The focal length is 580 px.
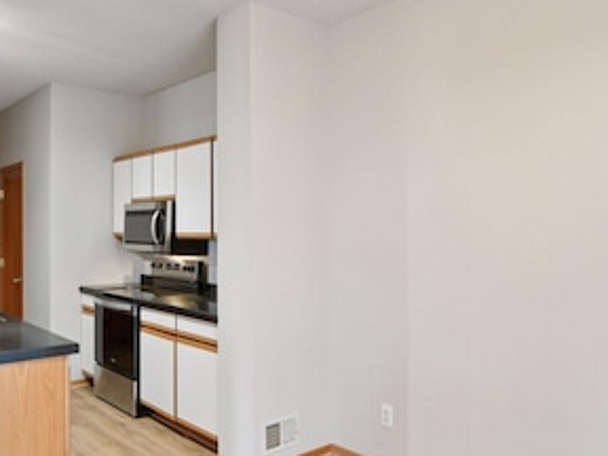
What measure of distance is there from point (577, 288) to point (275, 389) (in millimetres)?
1606

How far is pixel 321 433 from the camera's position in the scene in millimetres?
3426

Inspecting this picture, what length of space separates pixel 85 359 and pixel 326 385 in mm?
2513

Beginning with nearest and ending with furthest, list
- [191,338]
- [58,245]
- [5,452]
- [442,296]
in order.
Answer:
[5,452]
[442,296]
[191,338]
[58,245]

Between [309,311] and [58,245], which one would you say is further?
[58,245]

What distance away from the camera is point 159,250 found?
175 inches

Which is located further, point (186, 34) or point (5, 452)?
point (186, 34)

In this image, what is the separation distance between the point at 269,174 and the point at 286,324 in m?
0.85

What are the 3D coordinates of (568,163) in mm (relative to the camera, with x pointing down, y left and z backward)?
(-260, -1106, -2570)

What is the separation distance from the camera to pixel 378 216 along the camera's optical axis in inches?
128

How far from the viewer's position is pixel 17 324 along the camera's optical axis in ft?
9.11

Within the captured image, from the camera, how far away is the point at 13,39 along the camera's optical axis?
368 cm

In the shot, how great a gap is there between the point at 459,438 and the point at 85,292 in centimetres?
327

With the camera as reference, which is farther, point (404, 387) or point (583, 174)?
point (404, 387)

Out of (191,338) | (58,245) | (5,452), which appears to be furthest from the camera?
(58,245)

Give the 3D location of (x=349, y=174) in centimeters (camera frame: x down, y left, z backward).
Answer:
(-30, -25, -343)

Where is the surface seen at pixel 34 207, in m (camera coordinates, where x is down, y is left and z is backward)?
(-0.17, 2.40, -5.01)

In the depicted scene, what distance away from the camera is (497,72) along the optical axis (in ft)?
9.25

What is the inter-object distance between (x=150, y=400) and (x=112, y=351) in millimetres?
622

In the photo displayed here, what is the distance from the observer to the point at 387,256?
3207 mm

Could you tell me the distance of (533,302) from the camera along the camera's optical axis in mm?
2636

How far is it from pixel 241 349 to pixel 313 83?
161 cm

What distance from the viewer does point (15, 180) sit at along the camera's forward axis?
5.49 metres
